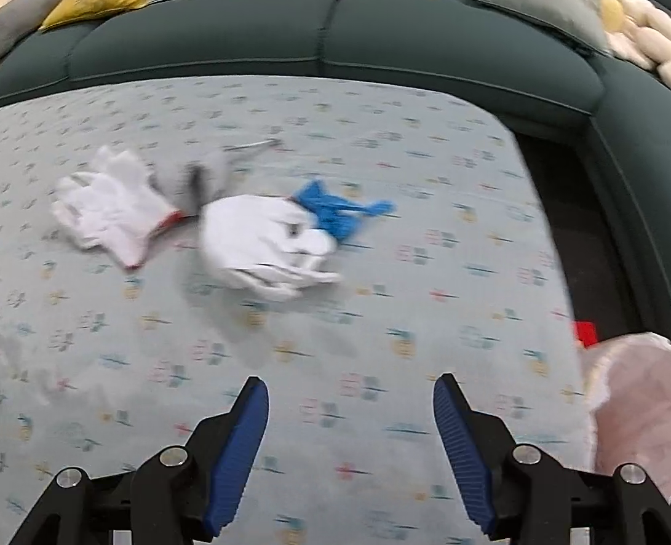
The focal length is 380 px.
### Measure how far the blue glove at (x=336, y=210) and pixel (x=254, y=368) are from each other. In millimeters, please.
approx. 131 mm

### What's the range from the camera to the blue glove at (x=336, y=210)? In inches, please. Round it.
approx. 11 in

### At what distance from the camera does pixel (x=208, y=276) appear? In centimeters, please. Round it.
approx. 26 cm

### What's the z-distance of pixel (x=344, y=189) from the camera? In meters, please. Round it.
approx. 0.31 m

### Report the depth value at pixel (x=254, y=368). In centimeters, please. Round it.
approx. 22 cm

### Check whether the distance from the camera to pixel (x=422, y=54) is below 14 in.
no

